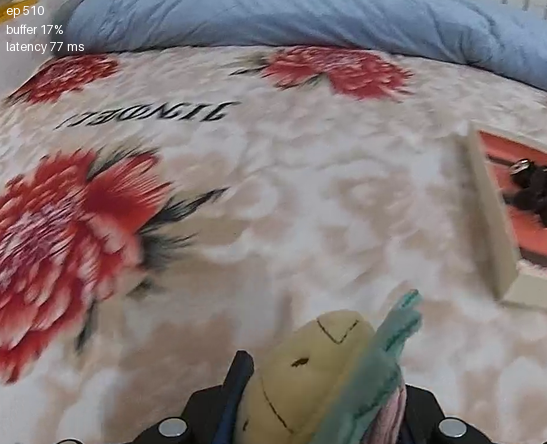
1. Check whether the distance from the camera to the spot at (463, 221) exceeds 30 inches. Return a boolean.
False
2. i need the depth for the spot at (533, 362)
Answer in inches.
Roughly 7.1 inches from the viewpoint.
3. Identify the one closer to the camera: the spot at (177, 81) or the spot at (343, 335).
The spot at (343, 335) is closest.
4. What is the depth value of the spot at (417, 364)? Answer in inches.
7.3 inches.
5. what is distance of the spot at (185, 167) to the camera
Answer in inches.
13.4 inches from the camera.
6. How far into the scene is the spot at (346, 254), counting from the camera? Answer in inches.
Depth: 9.9 inches.
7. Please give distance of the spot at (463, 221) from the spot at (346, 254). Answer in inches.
About 4.6 inches.
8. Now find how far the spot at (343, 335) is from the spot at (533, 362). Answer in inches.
7.3 inches or so.
